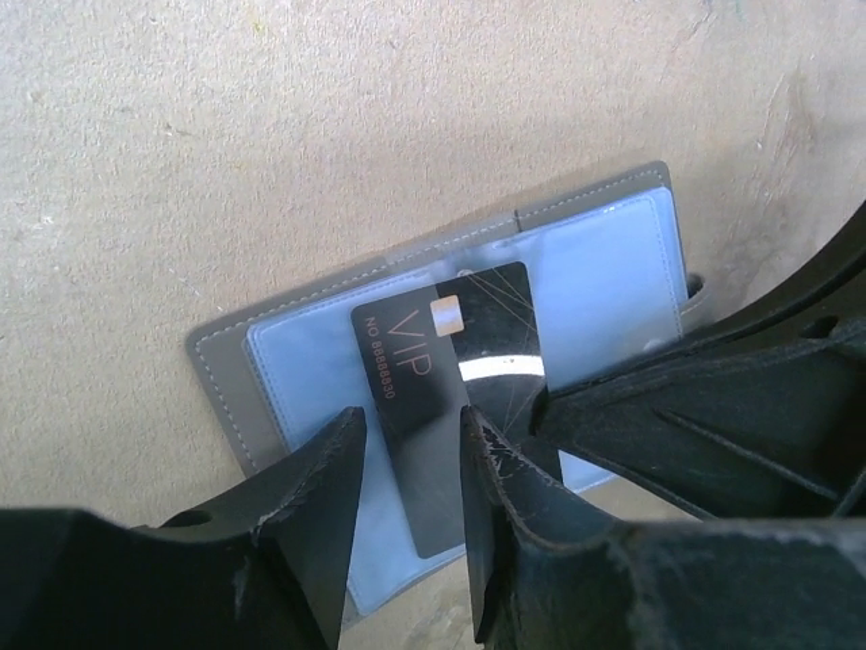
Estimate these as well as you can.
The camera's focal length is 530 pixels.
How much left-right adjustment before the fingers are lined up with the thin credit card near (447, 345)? 1.1 centimeters right
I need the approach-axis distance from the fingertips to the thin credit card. ~2.0 centimeters
